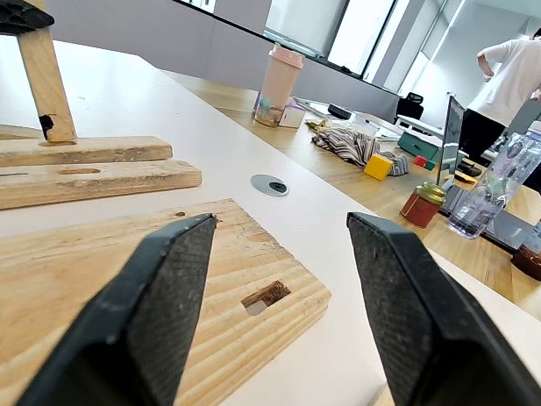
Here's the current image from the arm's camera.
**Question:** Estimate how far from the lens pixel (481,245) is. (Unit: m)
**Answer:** 0.500

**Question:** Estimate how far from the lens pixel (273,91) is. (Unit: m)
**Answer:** 0.701

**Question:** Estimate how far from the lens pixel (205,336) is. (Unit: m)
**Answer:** 0.138

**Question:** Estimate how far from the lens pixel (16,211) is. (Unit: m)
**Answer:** 0.210

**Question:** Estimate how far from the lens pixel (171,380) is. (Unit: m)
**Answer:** 0.067

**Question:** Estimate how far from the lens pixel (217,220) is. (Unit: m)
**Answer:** 0.233

